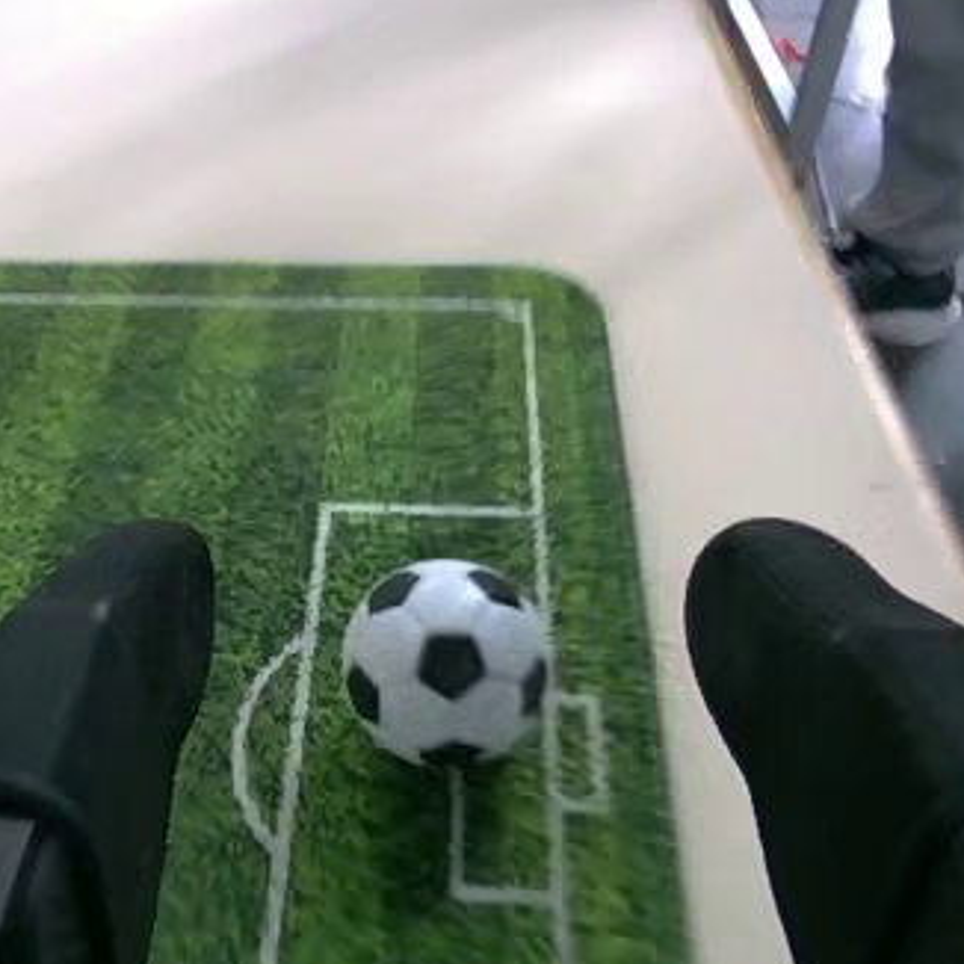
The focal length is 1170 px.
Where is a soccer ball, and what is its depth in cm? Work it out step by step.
Position in the image: (447, 646)
Edge pixels: (344, 662), (548, 662)
Apparent size = 548 - 344 = 204 px
True size ≈ 2.2 cm
Depth = focal length × true size / apparent size = 1170 × 2.2 / 204 = 12.6 cm
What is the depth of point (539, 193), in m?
0.227
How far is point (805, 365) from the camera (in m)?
0.185
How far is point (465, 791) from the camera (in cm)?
13.1
